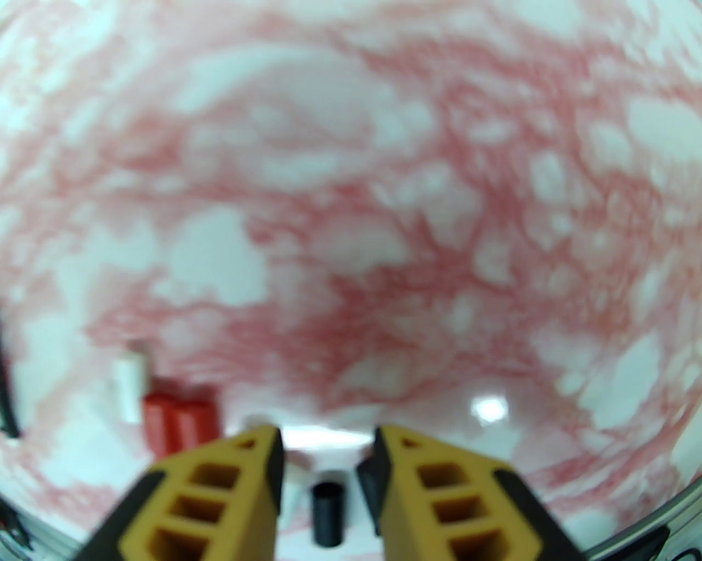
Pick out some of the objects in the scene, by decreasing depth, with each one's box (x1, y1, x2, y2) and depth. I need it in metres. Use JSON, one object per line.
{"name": "white cylinder", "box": [114, 349, 150, 424], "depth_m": 0.137}
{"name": "red block", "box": [142, 392, 180, 459], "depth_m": 0.132}
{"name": "red block", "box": [176, 400, 221, 450], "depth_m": 0.131}
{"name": "black cylinder", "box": [312, 482, 346, 548], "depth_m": 0.122}

